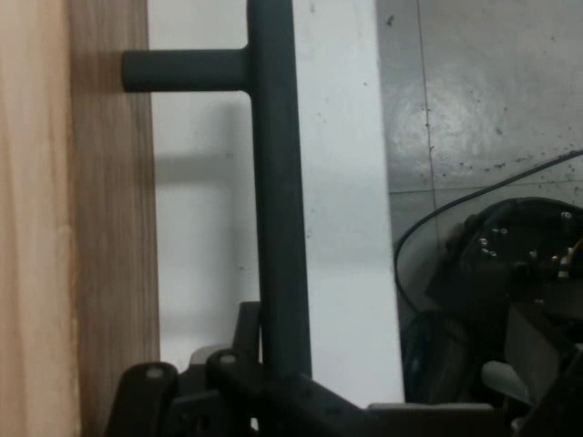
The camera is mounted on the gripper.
Distance of the point at [434, 194] from the lens? Around 0.837m.
how far away is the point at [241, 149] from the camera in this shot Around 0.250m.
farther from camera: the point at [367, 57] or the point at [413, 35]? The point at [413, 35].
I'd like the distance from the camera to the point at [459, 353]. Around 0.656m.
Using depth, how far is the point at [189, 388] from the point at [382, 343]? Around 0.138m.
